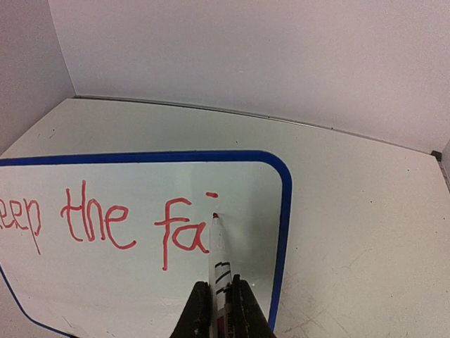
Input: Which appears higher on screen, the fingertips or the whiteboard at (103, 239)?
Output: the whiteboard at (103, 239)
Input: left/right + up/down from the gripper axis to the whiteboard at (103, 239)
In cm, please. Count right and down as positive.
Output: [-8.5, 2.5]
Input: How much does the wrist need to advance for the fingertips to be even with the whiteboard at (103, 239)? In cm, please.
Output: 5.7
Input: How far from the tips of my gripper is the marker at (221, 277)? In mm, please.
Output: 10
